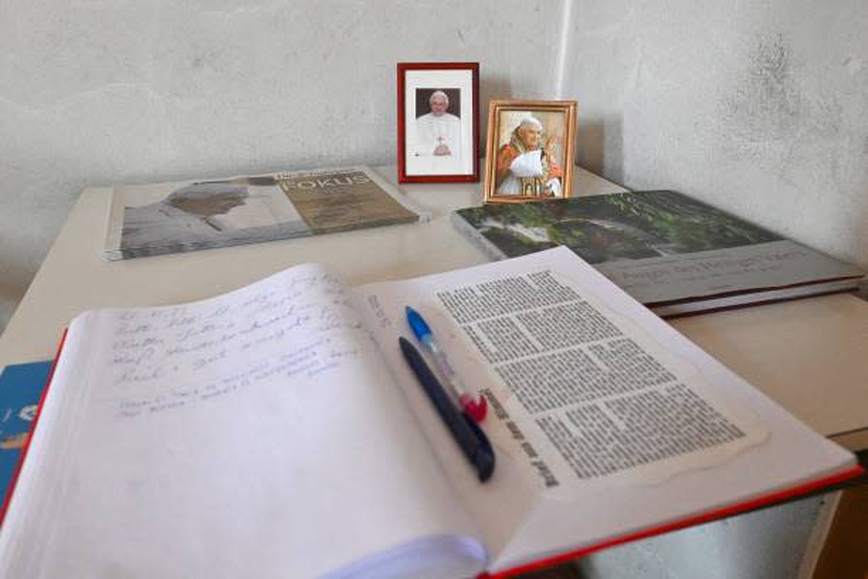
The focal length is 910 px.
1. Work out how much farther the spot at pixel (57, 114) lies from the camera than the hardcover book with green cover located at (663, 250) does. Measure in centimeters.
16.7 centimeters
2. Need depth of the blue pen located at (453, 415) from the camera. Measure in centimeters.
54.7 centimeters
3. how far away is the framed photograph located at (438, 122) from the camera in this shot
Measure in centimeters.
94.5 centimeters
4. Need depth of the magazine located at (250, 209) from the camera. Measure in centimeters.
85.1 centimeters
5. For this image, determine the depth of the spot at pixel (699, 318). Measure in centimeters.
66.9 centimeters
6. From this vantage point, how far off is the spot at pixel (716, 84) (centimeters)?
81.7 centimeters
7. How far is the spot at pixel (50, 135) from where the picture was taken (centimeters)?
91.6 centimeters
